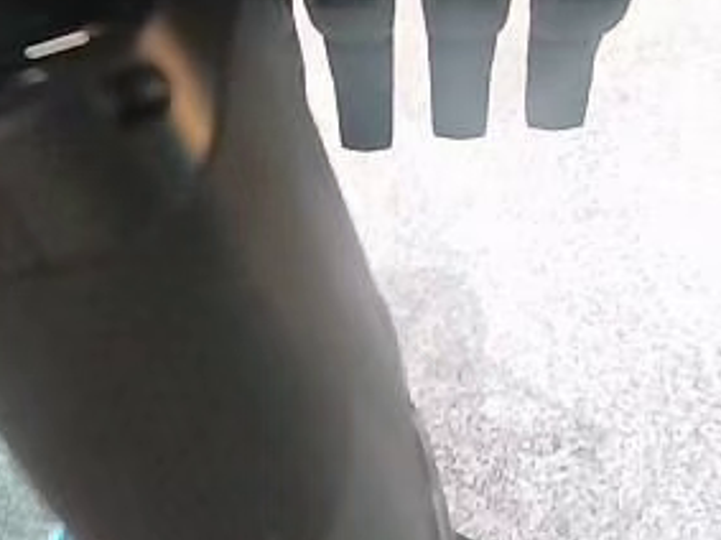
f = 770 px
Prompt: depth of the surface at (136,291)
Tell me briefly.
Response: Depth: 2.5 in.

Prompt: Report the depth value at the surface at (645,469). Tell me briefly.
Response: Its depth is about 21.3 in.

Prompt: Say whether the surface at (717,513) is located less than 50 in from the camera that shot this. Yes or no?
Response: yes

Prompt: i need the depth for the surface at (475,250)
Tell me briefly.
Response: 23.4 in.

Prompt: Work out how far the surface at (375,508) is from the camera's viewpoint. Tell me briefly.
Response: Roughly 3.6 in.

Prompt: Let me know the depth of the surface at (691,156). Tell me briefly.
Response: Looks like 23.2 in.

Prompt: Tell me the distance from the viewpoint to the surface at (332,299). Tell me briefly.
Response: Close to 3.1 in.

